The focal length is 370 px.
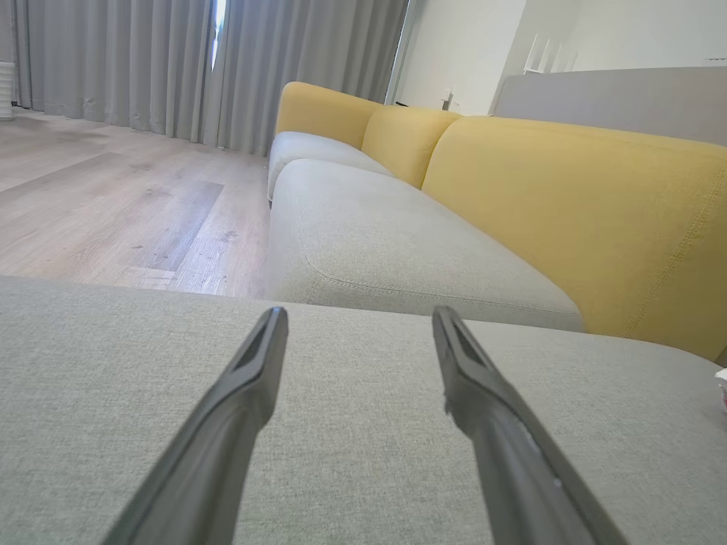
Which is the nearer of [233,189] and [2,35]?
[233,189]

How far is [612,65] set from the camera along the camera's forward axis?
1.466m

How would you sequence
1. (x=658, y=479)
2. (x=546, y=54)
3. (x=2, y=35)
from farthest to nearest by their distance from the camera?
1. (x=2, y=35)
2. (x=546, y=54)
3. (x=658, y=479)

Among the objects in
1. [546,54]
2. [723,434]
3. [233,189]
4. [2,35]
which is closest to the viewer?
[723,434]

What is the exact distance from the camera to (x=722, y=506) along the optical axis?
0.230 m

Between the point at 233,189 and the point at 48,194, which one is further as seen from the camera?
the point at 233,189

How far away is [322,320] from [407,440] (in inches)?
6.09

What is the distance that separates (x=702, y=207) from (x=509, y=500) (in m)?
0.774

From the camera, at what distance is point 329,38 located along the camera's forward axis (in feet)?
10.260

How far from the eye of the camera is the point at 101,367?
21.7 centimetres

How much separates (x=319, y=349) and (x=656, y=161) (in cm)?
74.7

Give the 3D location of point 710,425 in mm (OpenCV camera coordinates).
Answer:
(320, 141, 326)

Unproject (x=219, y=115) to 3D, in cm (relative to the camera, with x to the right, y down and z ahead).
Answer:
(-121.8, -133.3, 316.4)

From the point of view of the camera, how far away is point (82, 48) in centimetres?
275.4

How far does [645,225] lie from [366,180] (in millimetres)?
753

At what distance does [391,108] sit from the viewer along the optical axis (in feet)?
7.651

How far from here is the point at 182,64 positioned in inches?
116.64

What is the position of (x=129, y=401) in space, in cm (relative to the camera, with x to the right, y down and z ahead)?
(-13.0, 7.1, 19.7)

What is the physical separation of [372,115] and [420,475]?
2.608 meters

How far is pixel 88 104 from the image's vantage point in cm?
290.0

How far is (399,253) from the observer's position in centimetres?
63.4

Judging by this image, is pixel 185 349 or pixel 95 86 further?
pixel 95 86

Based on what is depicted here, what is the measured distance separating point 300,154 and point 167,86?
2.154 m
